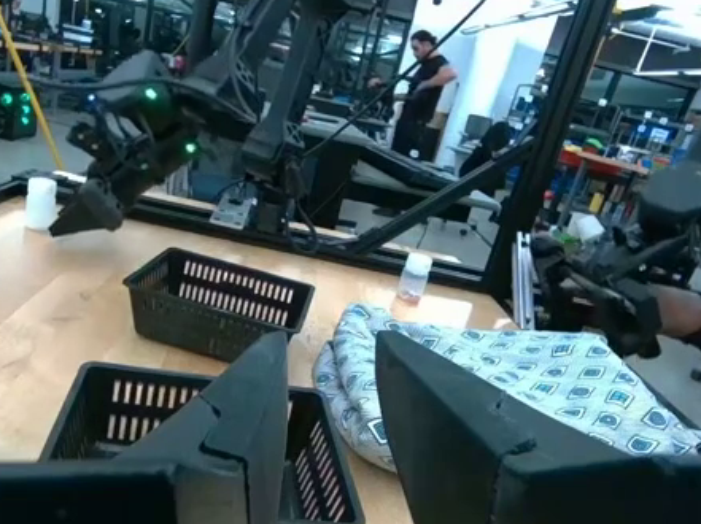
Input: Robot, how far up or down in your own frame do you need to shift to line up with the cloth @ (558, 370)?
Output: down 8.1 inches
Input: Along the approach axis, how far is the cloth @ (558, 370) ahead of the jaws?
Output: 12.4 inches
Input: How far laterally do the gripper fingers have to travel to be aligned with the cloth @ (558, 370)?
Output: right 9.5 inches
